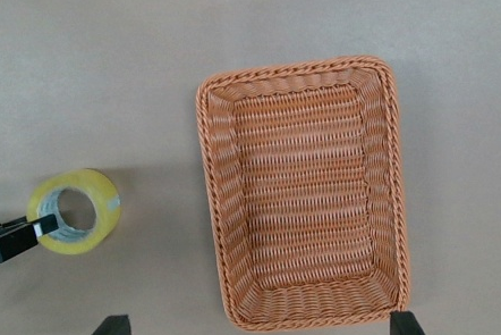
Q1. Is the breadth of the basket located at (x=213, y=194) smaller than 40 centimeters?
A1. yes

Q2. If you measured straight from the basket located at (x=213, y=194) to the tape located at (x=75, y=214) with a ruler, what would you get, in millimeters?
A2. about 227 millimeters

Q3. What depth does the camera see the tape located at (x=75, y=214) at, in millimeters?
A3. about 627 millimeters

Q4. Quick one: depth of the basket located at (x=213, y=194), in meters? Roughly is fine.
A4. about 0.55 meters

